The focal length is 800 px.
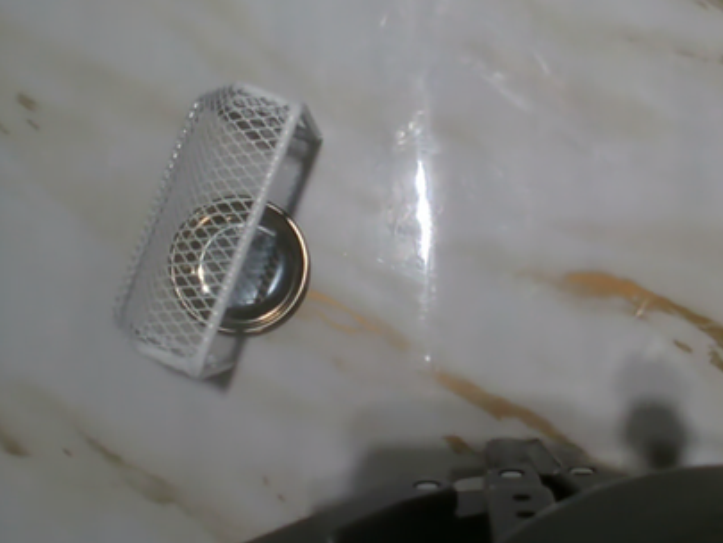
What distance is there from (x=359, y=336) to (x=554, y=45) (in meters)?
0.16

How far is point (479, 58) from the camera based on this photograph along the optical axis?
0.37m

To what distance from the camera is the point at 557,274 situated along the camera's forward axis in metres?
0.36

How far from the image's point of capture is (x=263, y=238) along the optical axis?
0.37 meters

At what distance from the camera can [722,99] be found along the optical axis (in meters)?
0.36

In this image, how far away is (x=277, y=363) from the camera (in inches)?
14.35

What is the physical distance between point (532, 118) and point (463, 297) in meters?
0.09

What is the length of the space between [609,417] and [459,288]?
0.286 feet

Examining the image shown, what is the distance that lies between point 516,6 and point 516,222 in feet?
0.33

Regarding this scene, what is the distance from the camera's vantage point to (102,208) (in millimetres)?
373

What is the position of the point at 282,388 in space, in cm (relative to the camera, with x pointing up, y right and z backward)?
(-5.3, -3.5, -36.4)

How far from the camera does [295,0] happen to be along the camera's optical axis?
375 mm

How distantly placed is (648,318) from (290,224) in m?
0.17

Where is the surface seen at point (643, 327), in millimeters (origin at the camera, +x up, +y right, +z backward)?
(-25, 126, -358)

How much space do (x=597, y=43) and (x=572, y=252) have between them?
0.315ft

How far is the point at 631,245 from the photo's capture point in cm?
36.0

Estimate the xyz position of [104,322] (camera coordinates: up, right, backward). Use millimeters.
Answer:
(-23, -117, -370)

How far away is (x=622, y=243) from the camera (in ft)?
1.18
